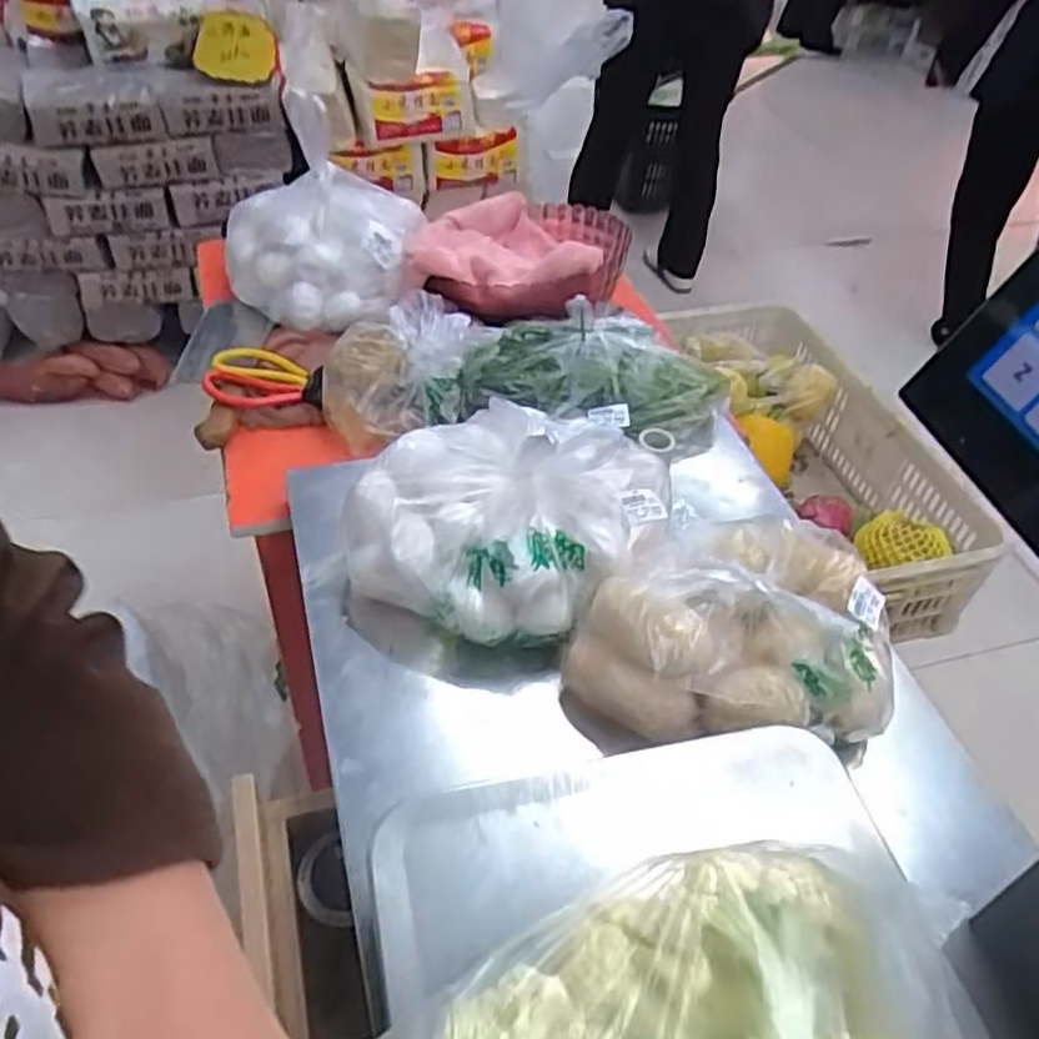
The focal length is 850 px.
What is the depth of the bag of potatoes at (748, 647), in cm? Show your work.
Opposite edges: (564, 651), (892, 651)
Actual size: about 24.1 cm
Apparent size = 892 - 564 = 328 px
Depth = focal length * actual size / apparent size = 850 * 24.1 / 328 = 62.5 cm
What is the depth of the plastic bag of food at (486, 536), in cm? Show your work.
Opposite edges: (343, 516), (668, 516)
Actual size: about 27.1 cm
Apparent size = 668 - 343 = 325 px
Depth = focal length * actual size / apparent size = 850 * 27.1 / 325 = 70.9 cm
